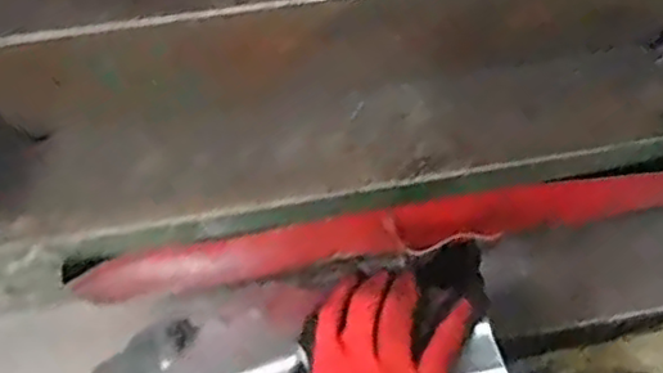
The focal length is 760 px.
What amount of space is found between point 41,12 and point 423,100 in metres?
0.198

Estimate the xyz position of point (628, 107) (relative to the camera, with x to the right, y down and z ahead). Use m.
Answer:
(0.178, -0.046, 0.433)

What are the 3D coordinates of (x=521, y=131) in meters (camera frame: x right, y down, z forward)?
(0.113, -0.032, 0.446)

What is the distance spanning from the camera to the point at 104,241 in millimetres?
477

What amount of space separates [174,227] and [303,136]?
0.088 m

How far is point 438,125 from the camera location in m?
0.449

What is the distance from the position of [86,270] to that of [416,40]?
0.243 meters

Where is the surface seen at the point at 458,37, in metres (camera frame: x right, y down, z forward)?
(0.075, -0.089, 0.447)

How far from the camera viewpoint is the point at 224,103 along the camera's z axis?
45.5cm

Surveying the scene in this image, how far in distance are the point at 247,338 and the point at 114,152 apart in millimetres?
143

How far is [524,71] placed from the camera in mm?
447

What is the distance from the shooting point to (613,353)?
0.533 meters

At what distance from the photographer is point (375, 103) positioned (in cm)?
44.9

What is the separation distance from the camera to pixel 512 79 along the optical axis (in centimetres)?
44.7

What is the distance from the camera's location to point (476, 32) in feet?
1.459

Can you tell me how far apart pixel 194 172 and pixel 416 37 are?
0.148 m

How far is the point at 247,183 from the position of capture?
46.5cm

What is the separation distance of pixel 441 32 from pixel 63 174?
225 mm
